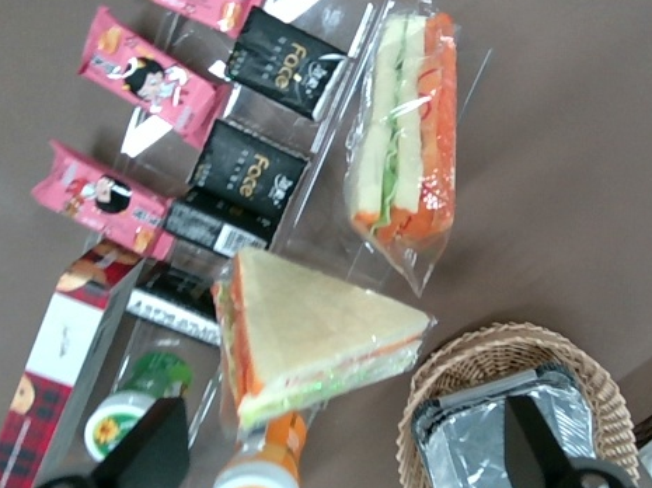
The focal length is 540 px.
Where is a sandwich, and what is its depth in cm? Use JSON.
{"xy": [311, 337], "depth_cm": 31.2}
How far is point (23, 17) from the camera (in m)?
0.469
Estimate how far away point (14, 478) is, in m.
0.454
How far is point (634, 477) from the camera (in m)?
0.524
